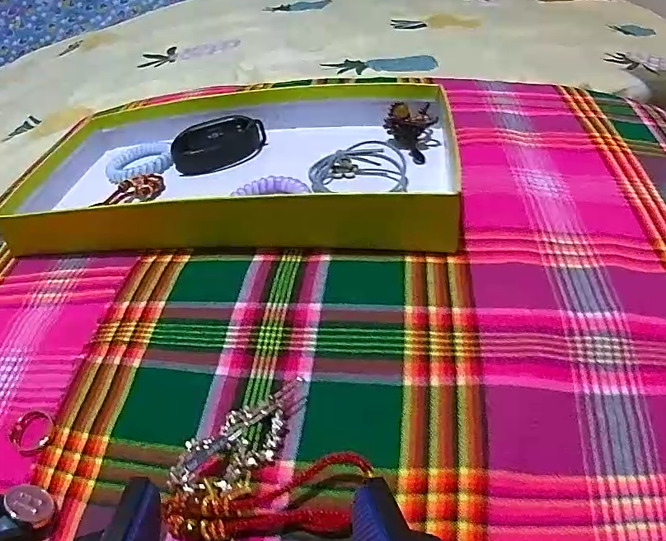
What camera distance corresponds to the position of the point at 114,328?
226 millimetres

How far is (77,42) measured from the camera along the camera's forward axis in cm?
117.2

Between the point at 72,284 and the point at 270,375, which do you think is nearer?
the point at 270,375

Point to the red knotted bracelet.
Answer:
(256, 512)

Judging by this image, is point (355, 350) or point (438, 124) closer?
point (355, 350)

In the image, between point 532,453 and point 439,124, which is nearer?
point 532,453

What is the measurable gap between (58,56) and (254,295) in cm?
124.9

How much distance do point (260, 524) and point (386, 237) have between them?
0.147m

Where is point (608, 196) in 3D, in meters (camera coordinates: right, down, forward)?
(0.170, -0.052, 0.279)

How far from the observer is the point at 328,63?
73.4 cm

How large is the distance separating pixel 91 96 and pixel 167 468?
32.09 inches

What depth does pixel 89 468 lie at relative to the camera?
0.550 feet

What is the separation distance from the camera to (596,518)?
5.48 inches

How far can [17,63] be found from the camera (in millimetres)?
1153

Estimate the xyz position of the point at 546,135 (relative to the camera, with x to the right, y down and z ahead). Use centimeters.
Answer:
(15.7, -10.3, 34.1)

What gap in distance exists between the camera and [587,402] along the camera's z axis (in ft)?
0.575

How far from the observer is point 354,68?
0.701 metres

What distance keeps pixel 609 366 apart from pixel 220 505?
0.531 feet
